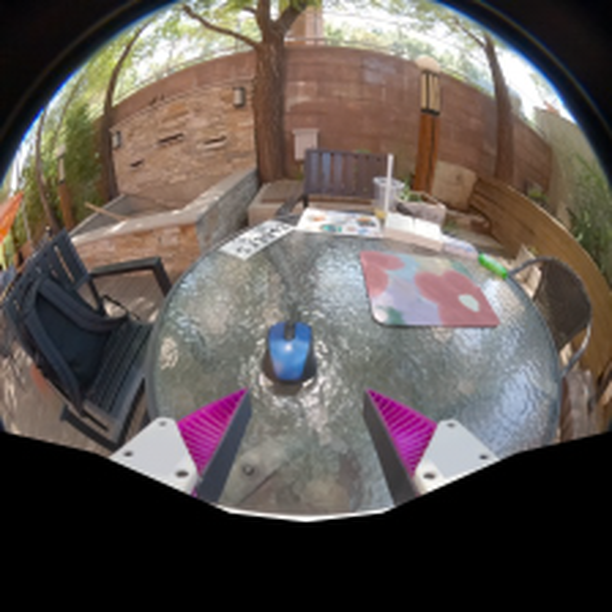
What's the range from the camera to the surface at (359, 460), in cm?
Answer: 19.4
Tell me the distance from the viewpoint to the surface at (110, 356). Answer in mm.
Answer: 615
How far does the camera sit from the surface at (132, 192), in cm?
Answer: 285.2
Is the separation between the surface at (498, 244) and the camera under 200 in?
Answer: yes
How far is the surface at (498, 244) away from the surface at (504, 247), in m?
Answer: 0.118
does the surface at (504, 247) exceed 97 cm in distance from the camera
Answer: yes
